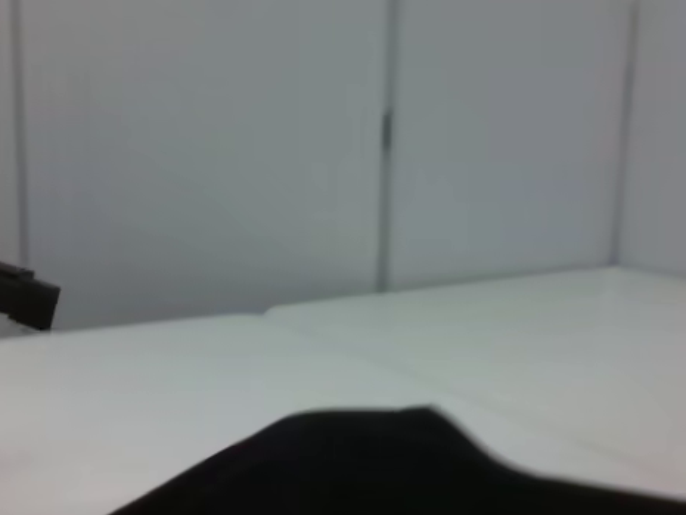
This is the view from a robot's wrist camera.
Give an estimate of the distance between the spot at pixel (629,325) and the spot at pixel (195,412). Answer in centimetres. Roughly is fine. Number only. Answer: 48
Is the spot at pixel (385,42) or is the spot at pixel (123,87) the farther one from the camera? Answer: spot at pixel (385,42)
What's the depth to the spot at pixel (242,350) in centimetres? Roughly is fine. Number only. Answer: 75
What is the distance between the camera and the spot at pixel (195,412) in centimetres? Roughly is fine. Number only. Answer: 60
